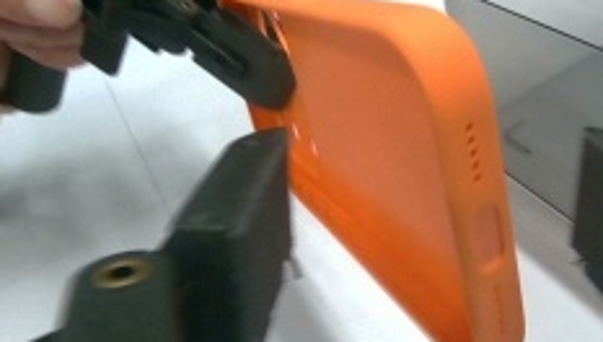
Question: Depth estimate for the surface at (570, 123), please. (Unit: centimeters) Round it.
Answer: 21

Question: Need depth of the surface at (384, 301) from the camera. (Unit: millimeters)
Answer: 245

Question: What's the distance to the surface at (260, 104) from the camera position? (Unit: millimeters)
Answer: 214

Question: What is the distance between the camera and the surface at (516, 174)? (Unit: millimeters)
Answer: 268

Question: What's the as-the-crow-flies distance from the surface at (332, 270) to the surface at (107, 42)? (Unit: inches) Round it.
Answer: 5

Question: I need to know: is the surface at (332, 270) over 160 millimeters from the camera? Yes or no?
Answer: yes

